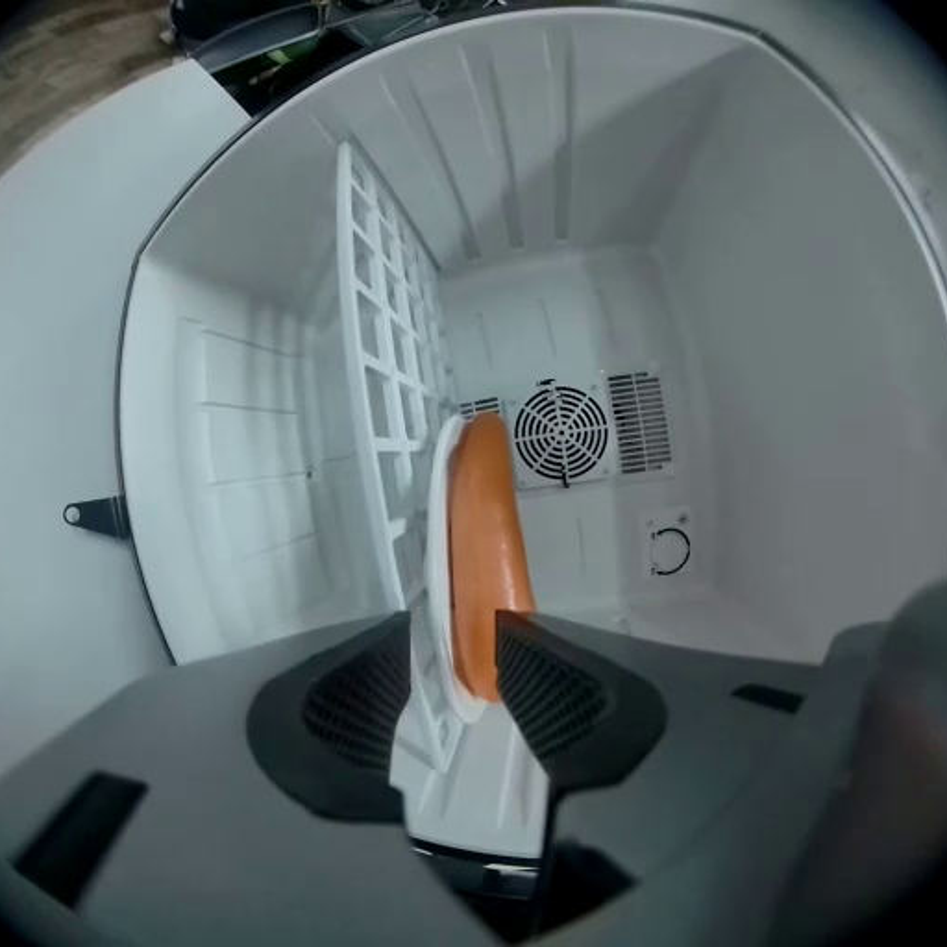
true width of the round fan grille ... 3.3 inches.
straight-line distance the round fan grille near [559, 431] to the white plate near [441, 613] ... 7.1 inches.
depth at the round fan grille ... 9.3 inches.
